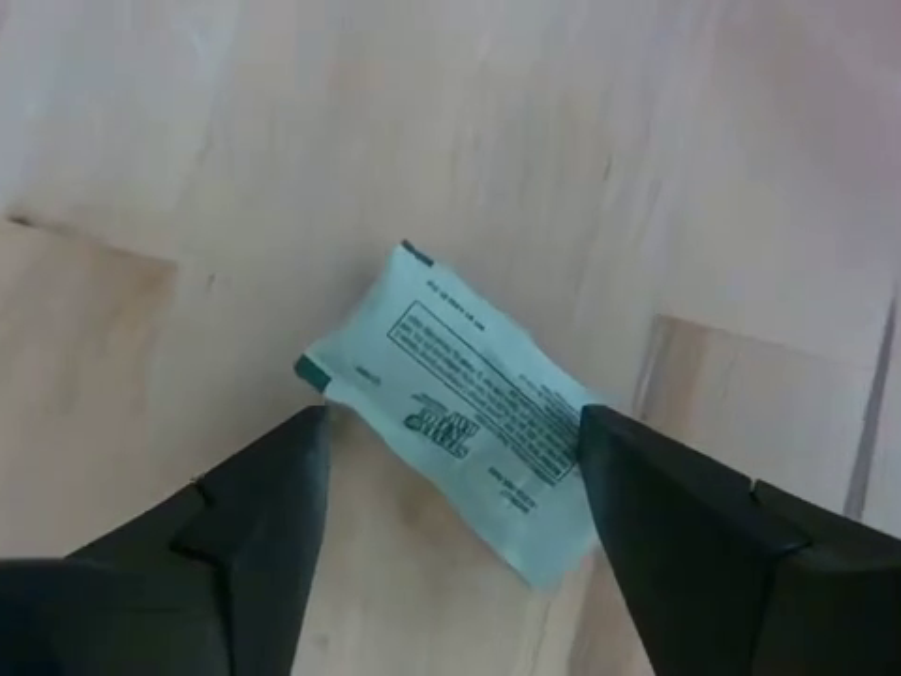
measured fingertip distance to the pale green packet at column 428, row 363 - 0.015 m
